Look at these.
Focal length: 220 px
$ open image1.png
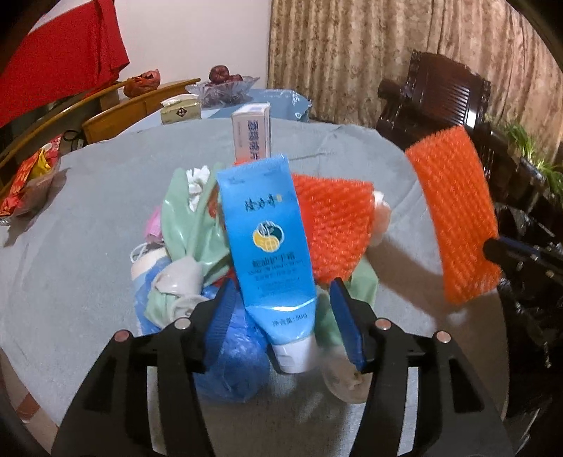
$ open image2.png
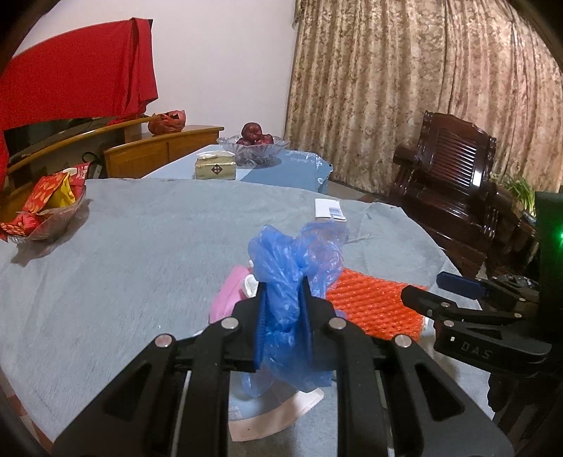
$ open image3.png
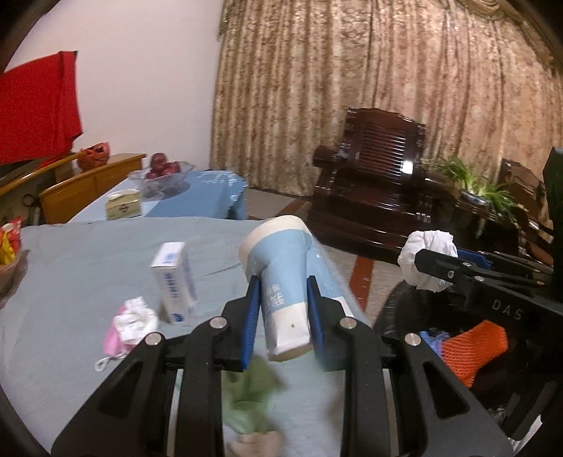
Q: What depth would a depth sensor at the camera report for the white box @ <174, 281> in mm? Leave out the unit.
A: 226
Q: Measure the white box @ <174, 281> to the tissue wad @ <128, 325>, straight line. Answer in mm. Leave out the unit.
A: 89
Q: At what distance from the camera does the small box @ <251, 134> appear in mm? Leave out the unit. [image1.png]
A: 189
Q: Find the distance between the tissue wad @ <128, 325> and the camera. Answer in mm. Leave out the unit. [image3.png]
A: 196
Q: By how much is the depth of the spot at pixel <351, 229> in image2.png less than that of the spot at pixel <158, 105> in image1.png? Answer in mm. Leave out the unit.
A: 601
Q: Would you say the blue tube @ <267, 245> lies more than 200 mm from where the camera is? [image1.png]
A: nope
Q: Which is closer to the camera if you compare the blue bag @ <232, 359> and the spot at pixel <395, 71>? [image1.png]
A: blue bag @ <232, 359>
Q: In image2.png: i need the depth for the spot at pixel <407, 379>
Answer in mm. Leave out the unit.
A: 46
